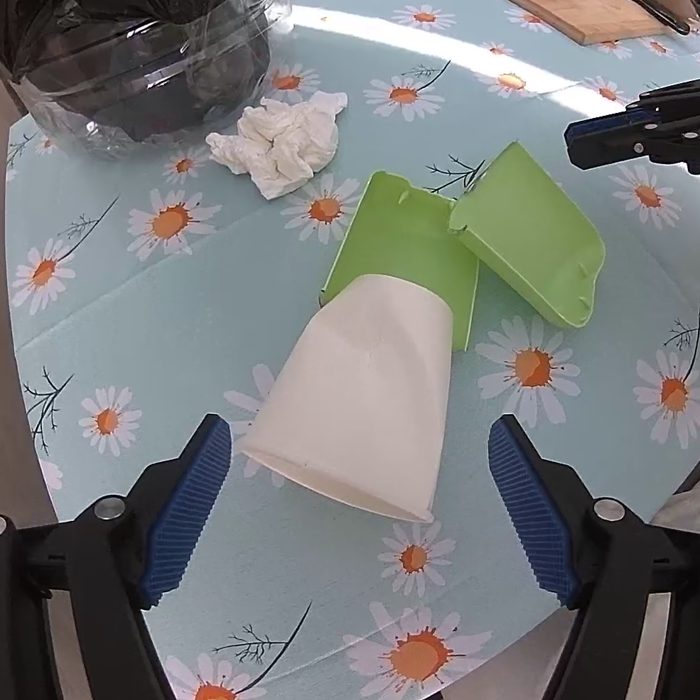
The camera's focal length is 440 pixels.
If you slide a card upward over the picture from the bottom, which of the tissue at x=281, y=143 or the white paper cup disappears later? Answer: the tissue
If each object's y is its pixel distance from the top edge of the image, which is nearer zero, the white paper cup or the tissue? Answer: the tissue
